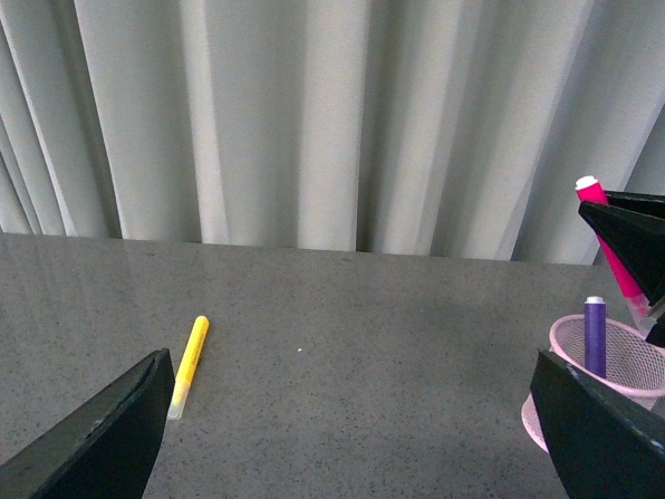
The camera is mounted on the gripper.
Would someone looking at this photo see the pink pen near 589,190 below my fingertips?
no
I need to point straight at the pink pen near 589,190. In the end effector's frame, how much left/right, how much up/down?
right by 17.2cm; down by 2.6cm
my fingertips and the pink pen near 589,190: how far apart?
26.1cm
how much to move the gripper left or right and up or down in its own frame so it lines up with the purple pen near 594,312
right by 23.0cm; down by 14.2cm
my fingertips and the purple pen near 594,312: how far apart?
35.2cm
